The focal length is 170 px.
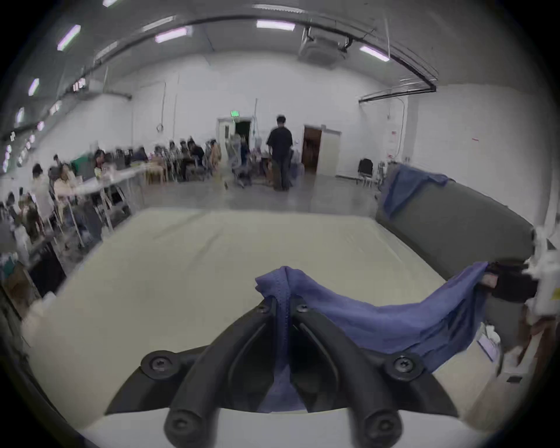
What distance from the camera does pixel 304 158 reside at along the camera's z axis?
22.656 feet

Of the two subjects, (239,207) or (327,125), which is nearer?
(239,207)

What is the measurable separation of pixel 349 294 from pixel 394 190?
0.91 meters

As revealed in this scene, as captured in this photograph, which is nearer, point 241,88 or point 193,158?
point 193,158

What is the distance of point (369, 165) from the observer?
591.5cm

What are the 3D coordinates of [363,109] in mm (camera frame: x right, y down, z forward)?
(3789, -5237, 5766)

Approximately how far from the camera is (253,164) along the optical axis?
407.3 cm

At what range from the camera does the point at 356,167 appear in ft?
23.18

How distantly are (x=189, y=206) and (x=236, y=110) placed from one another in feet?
17.05

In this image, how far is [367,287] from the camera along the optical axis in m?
0.60

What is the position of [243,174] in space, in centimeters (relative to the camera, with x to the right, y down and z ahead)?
(-90.9, -121.5, 388.7)

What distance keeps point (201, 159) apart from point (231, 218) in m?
3.92

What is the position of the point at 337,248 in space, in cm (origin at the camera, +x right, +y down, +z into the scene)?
(31.4, 12.9, 86.7)

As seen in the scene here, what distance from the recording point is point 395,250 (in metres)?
0.86

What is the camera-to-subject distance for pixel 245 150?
11.449ft

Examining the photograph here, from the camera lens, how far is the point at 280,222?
1093 mm

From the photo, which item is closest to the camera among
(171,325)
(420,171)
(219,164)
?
(171,325)

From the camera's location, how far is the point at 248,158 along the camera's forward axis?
11.729ft

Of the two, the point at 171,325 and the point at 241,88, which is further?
the point at 241,88

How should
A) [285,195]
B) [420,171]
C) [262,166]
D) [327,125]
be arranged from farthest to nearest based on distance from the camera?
[327,125] → [262,166] → [285,195] → [420,171]

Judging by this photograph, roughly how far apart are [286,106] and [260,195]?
4787mm

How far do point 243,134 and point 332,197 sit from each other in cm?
454.1

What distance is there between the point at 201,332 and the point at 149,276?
13.85 inches
